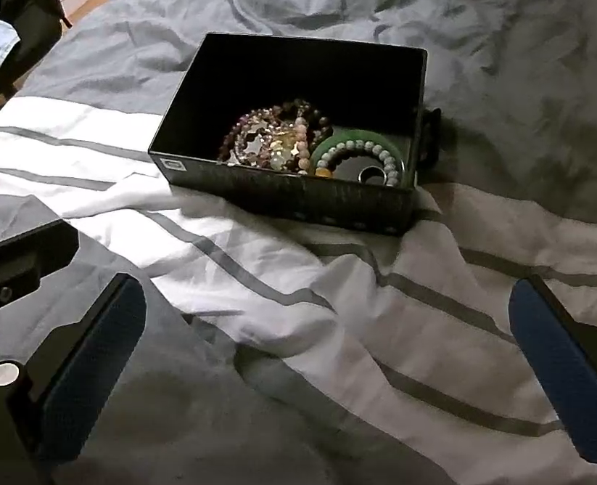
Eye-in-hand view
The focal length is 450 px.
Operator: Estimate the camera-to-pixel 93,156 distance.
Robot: Approximately 39.3 centimetres.
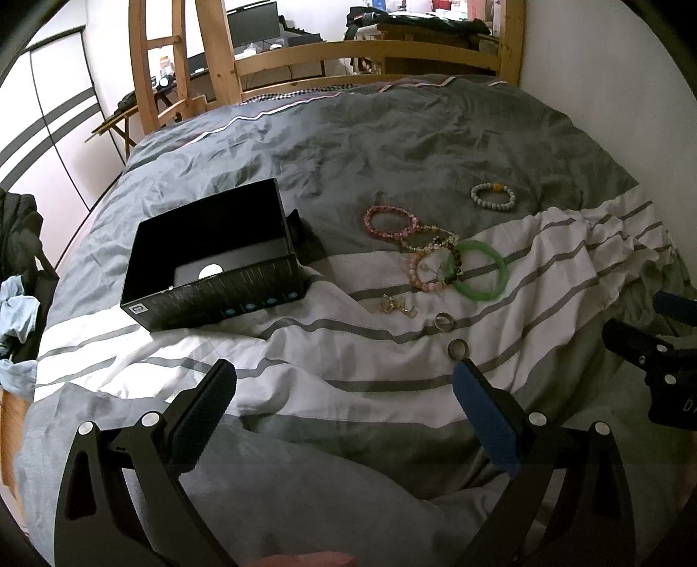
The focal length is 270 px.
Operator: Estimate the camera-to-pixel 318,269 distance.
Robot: Approximately 27.9 centimetres.
